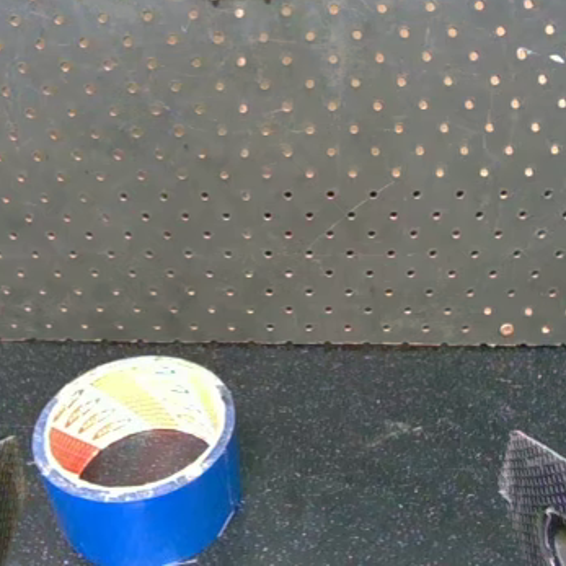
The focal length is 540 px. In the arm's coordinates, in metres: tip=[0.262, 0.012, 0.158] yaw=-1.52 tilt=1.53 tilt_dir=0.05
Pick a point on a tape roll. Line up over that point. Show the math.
Tape roll: at (137, 459)
Where the gripper would land: below the picture
Gap right in the picture ≈ -0.076 m
Gap up in the picture ≈ 0.127 m
Picture right, in the arm's axes = (cos(yaw), sin(yaw)) = (cos(-1.52), sin(-1.52)) = (0.051, -0.999)
Picture up, in the arm's axes = (-sin(yaw), cos(yaw)) = (0.999, 0.051)
Move = gap right × picture right + gap up × picture up = -0.076 × (0.051, -0.999) + 0.127 × (0.999, 0.051) = (0.123, 0.082) m
Target = tip + move = (0.262, 0.012) + (0.123, 0.082) = (0.385, 0.094) m
Length of the move = √(0.123² + 0.082²) = 0.148 m
Lined up before the move (within 0.02 m)? 0.148 ≥ 0.02, so no
